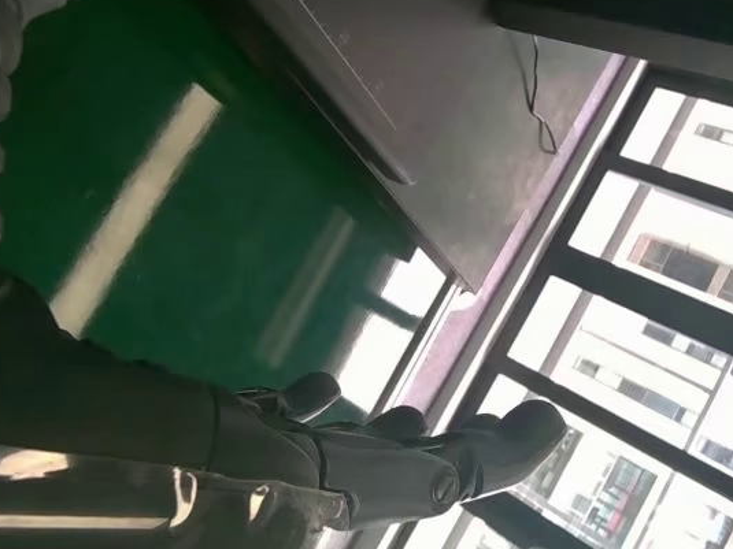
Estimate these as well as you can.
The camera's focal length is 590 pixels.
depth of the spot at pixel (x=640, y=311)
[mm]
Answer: 1810
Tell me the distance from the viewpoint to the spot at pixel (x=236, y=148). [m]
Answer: 0.319
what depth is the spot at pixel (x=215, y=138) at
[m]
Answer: 0.307
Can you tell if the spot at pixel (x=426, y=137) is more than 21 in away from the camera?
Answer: Nope.
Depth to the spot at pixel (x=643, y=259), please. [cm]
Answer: 198.8
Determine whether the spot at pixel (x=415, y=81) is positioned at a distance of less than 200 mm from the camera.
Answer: Nope.
